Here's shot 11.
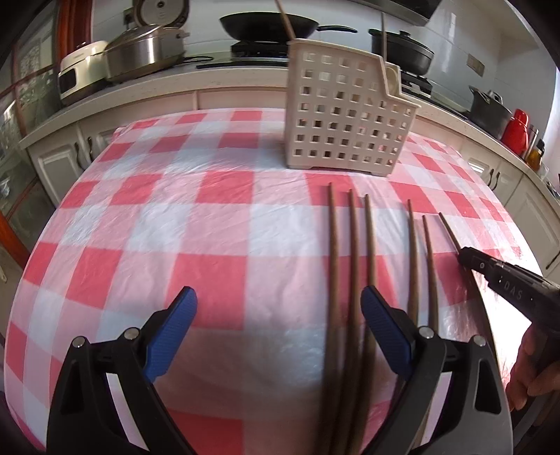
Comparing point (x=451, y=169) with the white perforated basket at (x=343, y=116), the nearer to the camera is the white perforated basket at (x=343, y=116).
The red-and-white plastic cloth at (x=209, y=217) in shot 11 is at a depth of 18.5cm.
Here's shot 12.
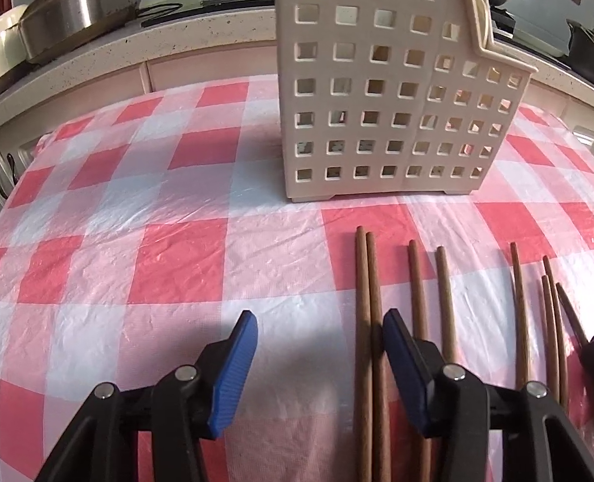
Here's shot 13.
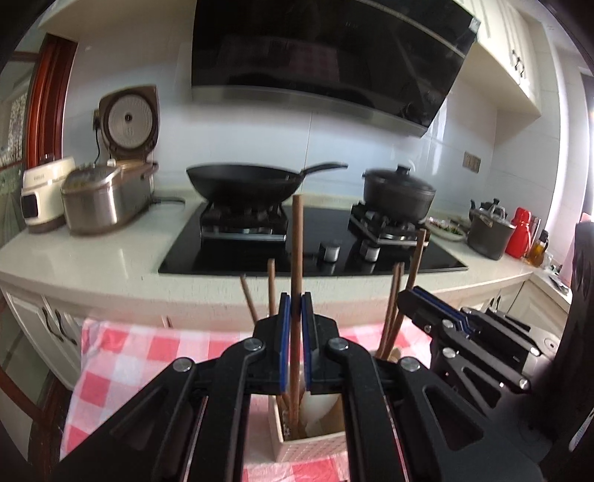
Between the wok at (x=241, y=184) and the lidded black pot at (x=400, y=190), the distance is 40.9cm.
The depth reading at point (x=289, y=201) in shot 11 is 20.6cm.
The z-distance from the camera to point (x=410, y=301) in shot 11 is 13.8cm.
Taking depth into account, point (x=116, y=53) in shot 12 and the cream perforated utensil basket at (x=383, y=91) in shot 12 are 34.0cm apart.
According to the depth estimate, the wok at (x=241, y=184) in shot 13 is 45.1cm from the camera.
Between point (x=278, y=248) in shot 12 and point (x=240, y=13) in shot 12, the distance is 28.1cm.
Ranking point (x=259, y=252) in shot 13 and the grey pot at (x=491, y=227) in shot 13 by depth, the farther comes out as the grey pot at (x=491, y=227) in shot 13.
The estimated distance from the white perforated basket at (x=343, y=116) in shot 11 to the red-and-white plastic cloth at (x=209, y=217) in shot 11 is 16.7cm.
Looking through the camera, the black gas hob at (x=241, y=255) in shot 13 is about 46.9cm away.
